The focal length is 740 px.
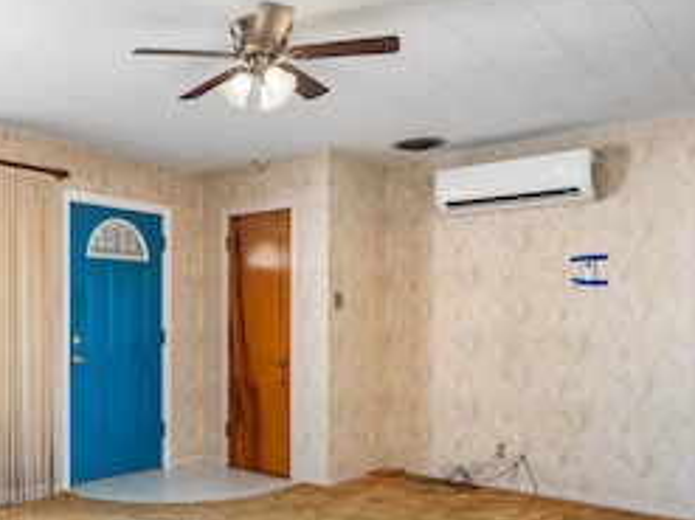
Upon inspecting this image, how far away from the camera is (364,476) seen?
19.3ft

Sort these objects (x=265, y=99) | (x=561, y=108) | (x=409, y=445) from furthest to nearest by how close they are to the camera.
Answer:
1. (x=409, y=445)
2. (x=561, y=108)
3. (x=265, y=99)

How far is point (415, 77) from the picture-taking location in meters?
4.14

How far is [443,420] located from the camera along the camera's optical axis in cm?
603

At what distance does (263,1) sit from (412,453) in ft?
13.5

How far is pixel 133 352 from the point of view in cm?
558

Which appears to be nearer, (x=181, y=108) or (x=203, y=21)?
(x=203, y=21)

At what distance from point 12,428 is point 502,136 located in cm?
387

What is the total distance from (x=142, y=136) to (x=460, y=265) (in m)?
2.61

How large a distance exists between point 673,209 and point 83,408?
4.12 metres

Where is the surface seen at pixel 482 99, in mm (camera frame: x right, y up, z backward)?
(691, 894, -4649)

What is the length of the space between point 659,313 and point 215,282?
10.4ft

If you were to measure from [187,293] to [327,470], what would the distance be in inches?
71.5

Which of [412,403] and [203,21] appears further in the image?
[412,403]

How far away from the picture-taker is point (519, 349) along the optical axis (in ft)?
19.0

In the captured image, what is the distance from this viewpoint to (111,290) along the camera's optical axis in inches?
213

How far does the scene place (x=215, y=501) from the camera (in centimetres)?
481

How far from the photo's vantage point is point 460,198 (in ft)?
19.0

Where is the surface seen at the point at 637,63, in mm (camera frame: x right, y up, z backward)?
(1335, 946, -4233)

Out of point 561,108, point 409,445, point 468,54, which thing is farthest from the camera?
point 409,445

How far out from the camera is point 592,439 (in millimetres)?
5505

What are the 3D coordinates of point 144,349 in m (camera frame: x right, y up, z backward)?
(-1.62, -0.72, -5.68)

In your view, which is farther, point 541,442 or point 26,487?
point 541,442
